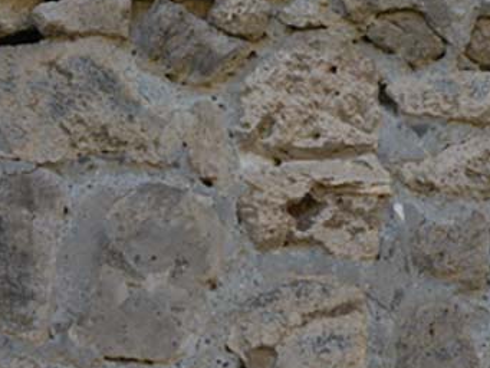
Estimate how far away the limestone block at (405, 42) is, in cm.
238.0
